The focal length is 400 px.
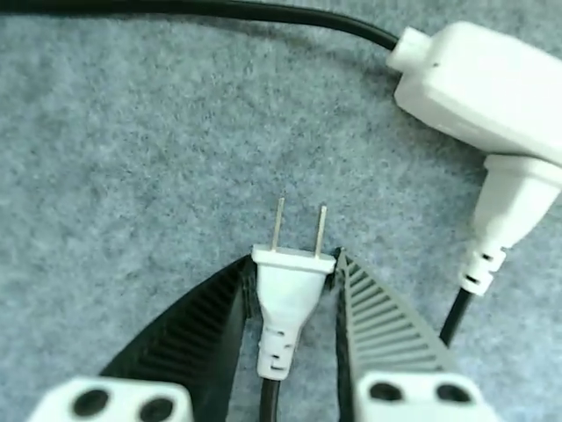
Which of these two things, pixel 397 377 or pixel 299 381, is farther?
pixel 299 381

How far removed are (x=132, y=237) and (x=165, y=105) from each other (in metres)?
0.051

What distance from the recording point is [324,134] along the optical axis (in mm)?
146

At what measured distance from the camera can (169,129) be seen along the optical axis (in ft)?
0.479

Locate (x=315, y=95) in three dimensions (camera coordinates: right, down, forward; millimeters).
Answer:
(13, -42, 144)

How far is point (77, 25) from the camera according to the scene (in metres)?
0.140

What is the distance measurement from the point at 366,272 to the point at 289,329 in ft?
0.104

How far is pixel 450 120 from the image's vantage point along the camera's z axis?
12.3 centimetres

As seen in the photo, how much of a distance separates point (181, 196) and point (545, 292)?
144 mm

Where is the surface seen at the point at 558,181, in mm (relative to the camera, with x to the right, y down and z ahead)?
(82, -9, 117)

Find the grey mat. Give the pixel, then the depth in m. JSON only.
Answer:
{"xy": [133, 158], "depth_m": 0.147}

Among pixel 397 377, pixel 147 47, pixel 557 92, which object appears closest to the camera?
pixel 397 377

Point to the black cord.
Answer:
[270,400]

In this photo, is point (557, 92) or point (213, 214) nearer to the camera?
point (557, 92)

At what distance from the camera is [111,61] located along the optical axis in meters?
0.142

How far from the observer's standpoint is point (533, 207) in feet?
0.392

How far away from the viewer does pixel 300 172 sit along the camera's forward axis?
14.9 centimetres

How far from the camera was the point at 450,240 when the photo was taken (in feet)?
0.497

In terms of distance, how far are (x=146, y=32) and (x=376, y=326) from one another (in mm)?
123

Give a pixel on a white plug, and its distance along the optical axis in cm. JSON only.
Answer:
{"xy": [514, 207], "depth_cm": 12.1}

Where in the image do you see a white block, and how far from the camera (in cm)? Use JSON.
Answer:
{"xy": [483, 88], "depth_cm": 11.4}
